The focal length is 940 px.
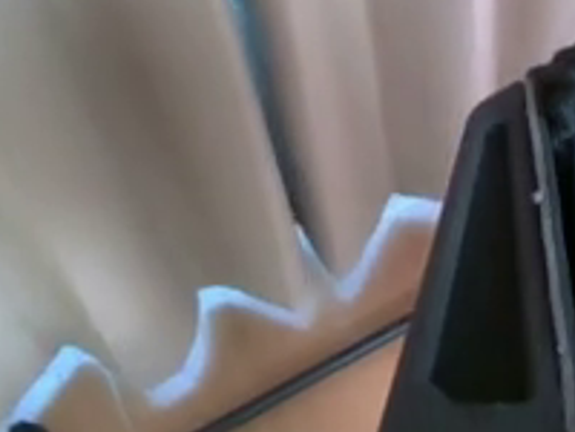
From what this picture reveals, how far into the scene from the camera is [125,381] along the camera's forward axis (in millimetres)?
1181

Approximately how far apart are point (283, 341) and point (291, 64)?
0.464 m

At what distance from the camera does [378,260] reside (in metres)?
1.251

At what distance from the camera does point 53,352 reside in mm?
1183

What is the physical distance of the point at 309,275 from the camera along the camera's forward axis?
1.179m

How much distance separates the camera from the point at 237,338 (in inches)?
48.64

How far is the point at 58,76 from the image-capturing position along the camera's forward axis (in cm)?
83.0

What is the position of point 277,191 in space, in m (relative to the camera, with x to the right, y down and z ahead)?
(-0.006, -0.027, 1.021)

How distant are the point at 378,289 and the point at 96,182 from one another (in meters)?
0.429

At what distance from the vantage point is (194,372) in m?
1.218

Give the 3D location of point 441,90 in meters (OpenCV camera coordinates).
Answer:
(0.172, -0.140, 1.034)

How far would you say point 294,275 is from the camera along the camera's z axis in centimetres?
116.1

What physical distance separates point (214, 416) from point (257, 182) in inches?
13.32

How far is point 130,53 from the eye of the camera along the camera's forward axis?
2.765 ft

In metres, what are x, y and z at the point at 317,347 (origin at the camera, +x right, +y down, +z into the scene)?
(0.043, 0.163, 1.207)
